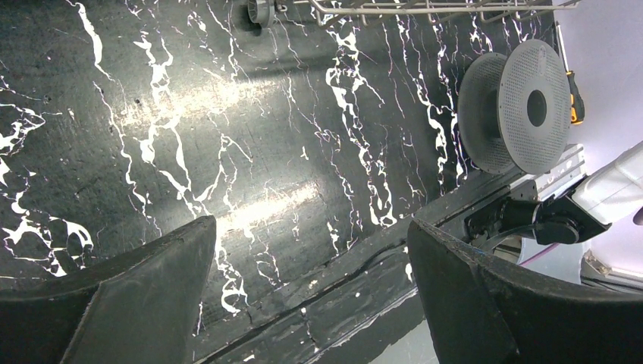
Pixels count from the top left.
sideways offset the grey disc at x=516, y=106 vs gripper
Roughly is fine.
Close to 29 cm right.
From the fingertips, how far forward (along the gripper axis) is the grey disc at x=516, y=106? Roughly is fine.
30 cm more.
